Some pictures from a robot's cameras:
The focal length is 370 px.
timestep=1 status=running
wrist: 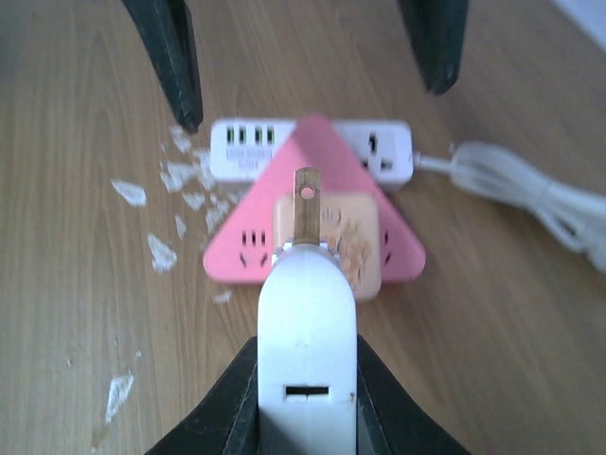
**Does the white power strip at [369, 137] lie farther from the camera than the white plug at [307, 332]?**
yes

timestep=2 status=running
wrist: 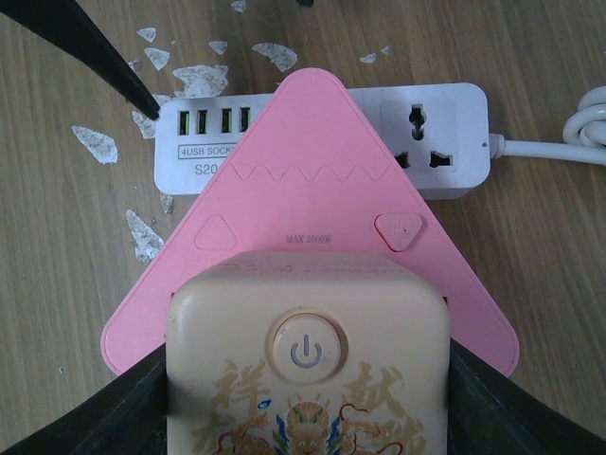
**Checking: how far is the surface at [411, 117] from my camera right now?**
6.8 inches

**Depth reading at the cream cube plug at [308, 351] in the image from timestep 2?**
2.7 inches

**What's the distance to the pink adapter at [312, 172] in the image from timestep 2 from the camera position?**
5.2 inches

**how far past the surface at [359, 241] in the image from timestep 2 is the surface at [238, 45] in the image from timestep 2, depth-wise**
3.3 inches

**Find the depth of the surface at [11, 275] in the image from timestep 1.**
10.4 inches

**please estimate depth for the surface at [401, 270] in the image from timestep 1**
9.8 inches

